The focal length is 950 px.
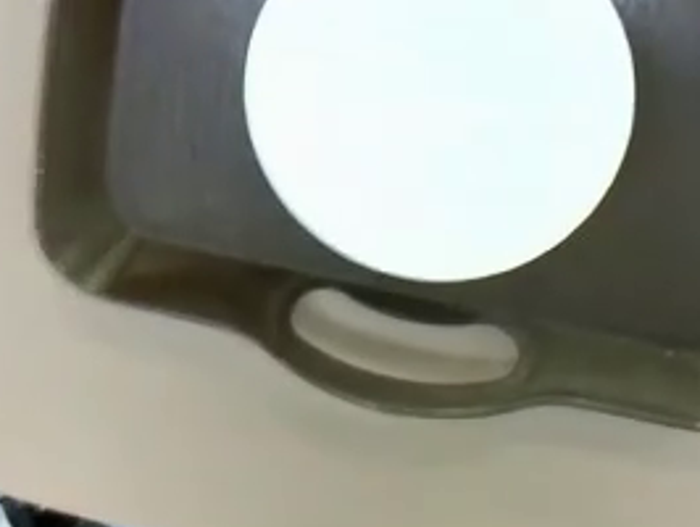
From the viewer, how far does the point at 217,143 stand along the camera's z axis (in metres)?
0.348

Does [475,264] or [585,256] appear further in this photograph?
[585,256]

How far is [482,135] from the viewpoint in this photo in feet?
0.895

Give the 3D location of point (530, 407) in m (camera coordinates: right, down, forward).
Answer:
(0.069, 0.055, 0.362)

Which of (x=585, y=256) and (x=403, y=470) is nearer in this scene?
(x=585, y=256)

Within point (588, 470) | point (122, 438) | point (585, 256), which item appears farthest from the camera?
point (122, 438)

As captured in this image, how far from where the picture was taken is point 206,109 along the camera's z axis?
1.131 feet

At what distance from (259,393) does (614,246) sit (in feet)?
0.498

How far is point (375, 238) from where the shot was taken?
28.8 cm

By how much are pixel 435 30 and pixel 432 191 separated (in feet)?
0.155

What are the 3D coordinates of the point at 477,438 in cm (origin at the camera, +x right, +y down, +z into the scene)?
(5.0, 6.9, 37.0)

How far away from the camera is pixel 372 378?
0.337m

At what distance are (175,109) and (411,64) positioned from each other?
0.113 m

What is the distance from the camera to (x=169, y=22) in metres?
0.336

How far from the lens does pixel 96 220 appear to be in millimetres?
361

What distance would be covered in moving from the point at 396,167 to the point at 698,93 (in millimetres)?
114

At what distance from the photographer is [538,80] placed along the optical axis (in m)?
0.265

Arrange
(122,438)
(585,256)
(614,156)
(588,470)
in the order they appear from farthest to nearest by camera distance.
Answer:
(122,438)
(588,470)
(585,256)
(614,156)

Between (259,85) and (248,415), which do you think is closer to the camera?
(259,85)

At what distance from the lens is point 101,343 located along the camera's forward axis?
0.387m

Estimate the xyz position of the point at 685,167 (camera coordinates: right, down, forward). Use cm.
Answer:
(11.7, -3.5, 31.9)

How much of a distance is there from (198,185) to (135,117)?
0.116 feet

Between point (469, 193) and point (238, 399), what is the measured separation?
152 mm
